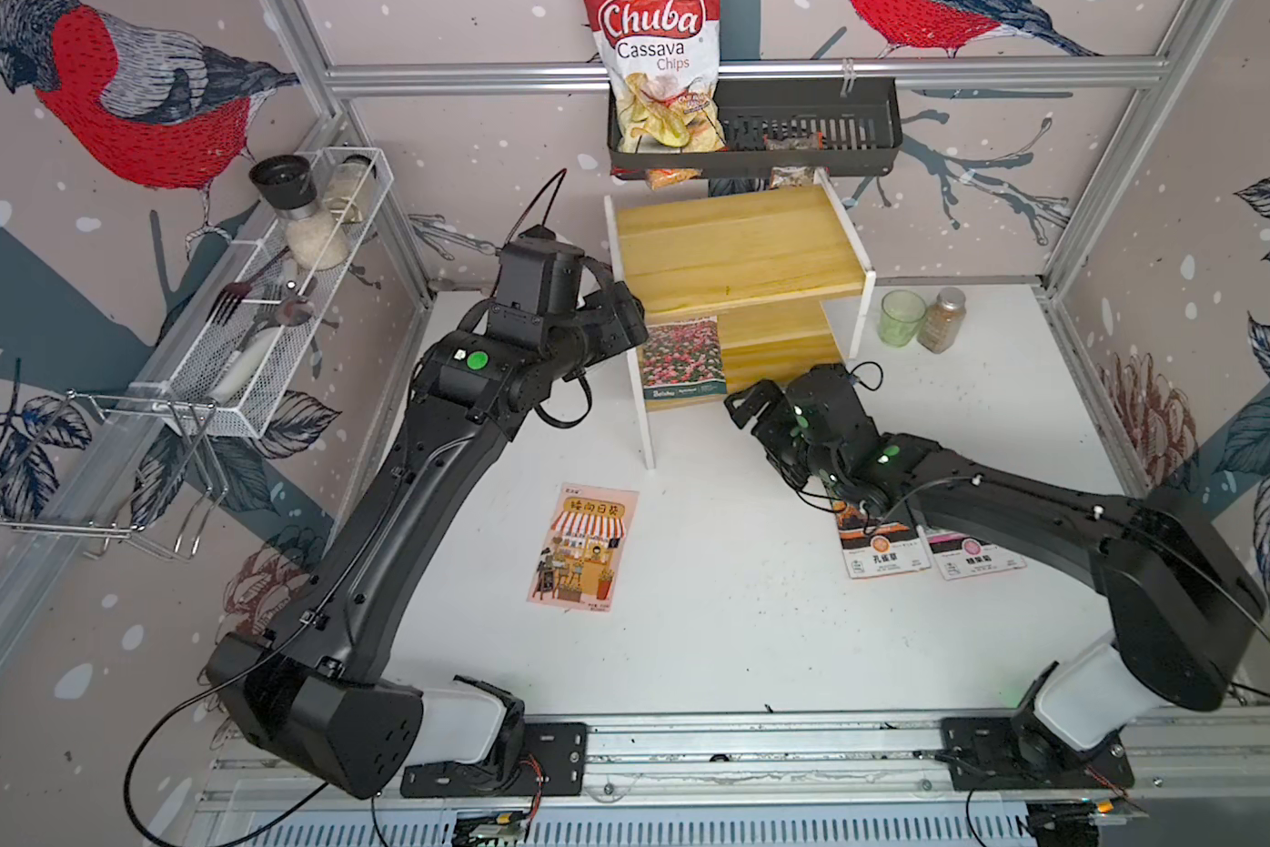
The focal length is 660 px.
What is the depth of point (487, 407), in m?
0.469
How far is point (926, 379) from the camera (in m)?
1.099
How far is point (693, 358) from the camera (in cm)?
91.6
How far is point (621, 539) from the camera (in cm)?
91.3
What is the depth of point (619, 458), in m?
0.992
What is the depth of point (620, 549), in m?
0.912
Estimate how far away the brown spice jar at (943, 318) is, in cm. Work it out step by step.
True span ≈ 11.4 cm
Endpoints: (928, 348), (958, 287)
Apparent span = √((958 - 928)² + (348 - 287)²) = 68 px
Distance = focal length × true span / apparent span = 660 × 11.4 / 68 = 110.6 cm
